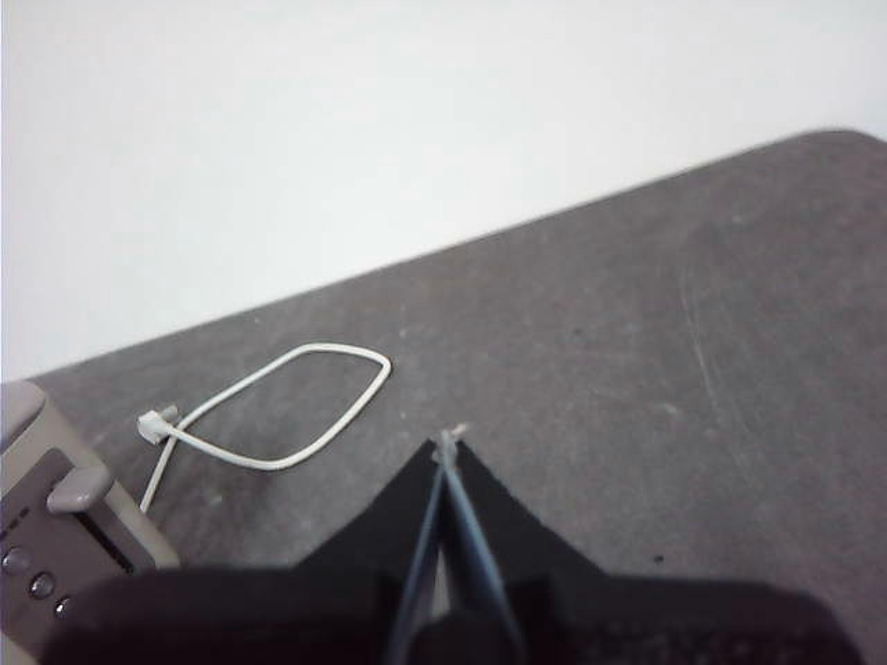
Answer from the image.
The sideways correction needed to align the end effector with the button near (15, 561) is 22.2 centimeters to the left.
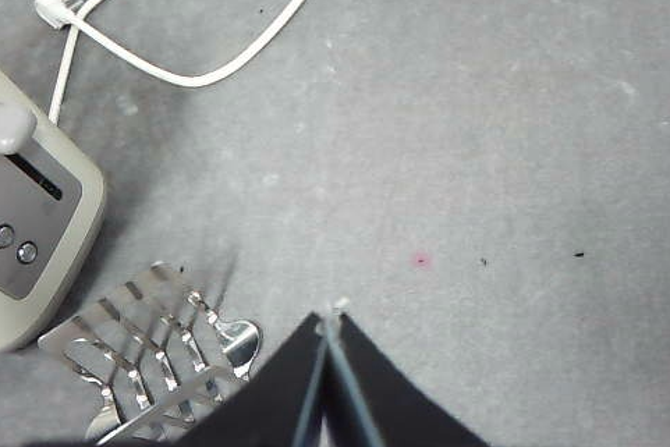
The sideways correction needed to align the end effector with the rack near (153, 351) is 11.2 centimeters to the left.
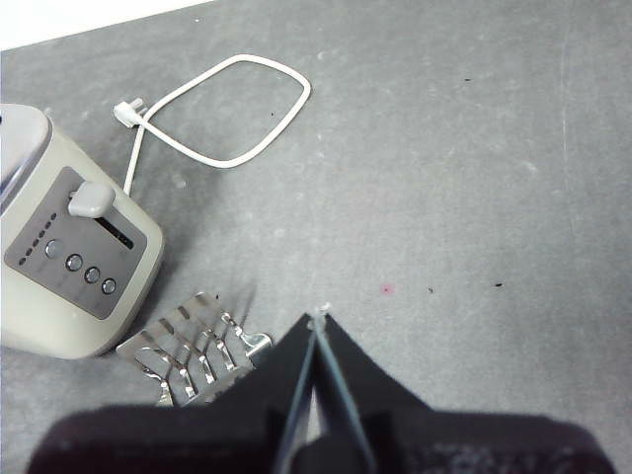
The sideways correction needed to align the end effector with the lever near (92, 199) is 16.8 centimeters to the left.
